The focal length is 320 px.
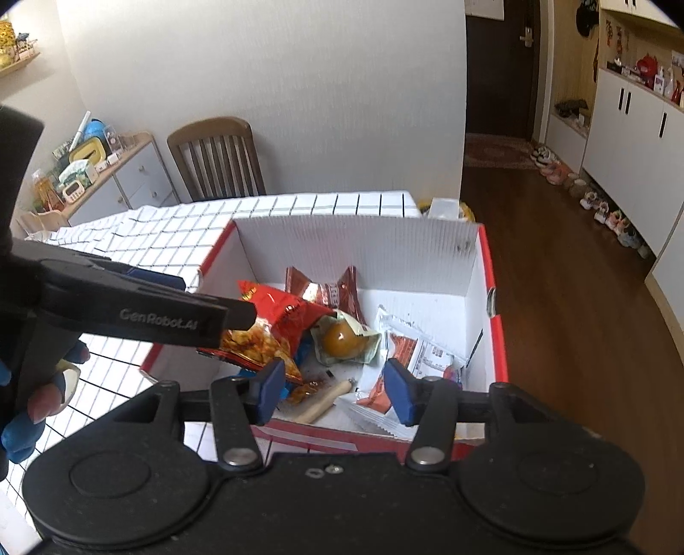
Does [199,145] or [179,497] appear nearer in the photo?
[179,497]

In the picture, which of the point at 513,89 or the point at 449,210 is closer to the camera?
the point at 449,210

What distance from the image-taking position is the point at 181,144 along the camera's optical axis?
1138mm

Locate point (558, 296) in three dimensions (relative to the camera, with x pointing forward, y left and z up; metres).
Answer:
(1.216, -1.037, -0.027)

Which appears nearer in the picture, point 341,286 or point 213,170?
point 341,286

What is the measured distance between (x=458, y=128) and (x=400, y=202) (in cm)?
77.8

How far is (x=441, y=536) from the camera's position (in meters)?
0.035

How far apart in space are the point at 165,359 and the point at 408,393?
0.236m

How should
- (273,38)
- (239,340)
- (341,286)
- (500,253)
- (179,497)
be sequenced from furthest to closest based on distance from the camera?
(500,253) > (273,38) > (341,286) > (239,340) > (179,497)

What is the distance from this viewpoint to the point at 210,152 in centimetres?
116.5

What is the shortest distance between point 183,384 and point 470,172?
228.0 centimetres

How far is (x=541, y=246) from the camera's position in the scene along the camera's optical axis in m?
1.448

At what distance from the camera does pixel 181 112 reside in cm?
104.5

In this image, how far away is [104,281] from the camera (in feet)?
0.310

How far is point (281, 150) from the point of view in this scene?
1.172m

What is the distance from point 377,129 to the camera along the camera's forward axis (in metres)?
1.077

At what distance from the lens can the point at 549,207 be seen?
5.482ft

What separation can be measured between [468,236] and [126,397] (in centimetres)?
44.5

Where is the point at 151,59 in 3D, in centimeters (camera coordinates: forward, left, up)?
(84.9, 73.4, 92.3)

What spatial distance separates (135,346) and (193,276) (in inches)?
5.62

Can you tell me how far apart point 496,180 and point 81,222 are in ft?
7.700

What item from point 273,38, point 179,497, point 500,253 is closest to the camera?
point 179,497

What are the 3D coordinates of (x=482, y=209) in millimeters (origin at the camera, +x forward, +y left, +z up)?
(1712, -875, 485)
